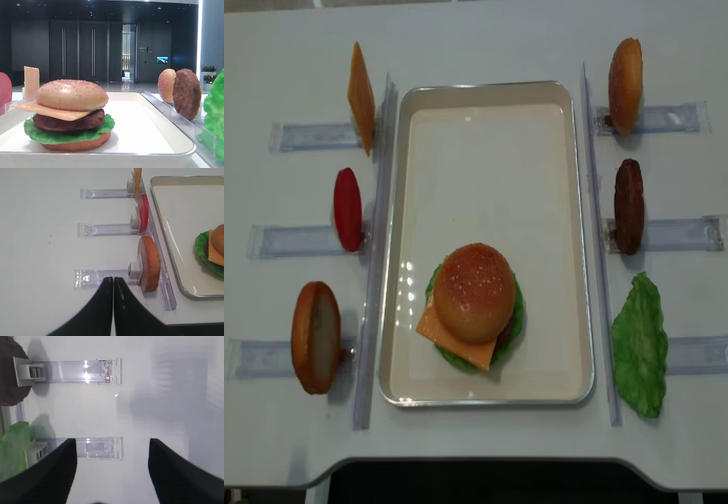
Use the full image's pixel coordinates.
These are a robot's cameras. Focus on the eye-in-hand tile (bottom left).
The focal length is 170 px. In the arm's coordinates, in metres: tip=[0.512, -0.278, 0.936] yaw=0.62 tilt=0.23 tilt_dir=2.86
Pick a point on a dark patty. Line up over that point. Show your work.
Dark patty: pixel (10, 375)
Going straight down, the gripper lands at: (125, 411)
Offset right in the picture: about -0.142 m
Offset up in the picture: about 0.054 m
Picture right, in the arm's axes = (cos(yaw), sin(yaw)) = (cos(0.62), sin(0.62)) = (0.814, 0.581)
Picture up, in the arm's axes = (-sin(yaw), cos(yaw)) = (-0.581, 0.814)
Move = offset right * picture right + offset up * picture up = -0.142 * (0.814, 0.581) + 0.054 * (-0.581, 0.814) = (-0.147, -0.039) m
New position = tip + move = (0.512, -0.278) + (-0.147, -0.039) = (0.365, -0.317) m
Distance to move = sqrt((-0.147)^2 + (-0.039)^2) = 0.152 m
Lined up before the move (within 0.02 m)? 0.152 >= 0.02, so no
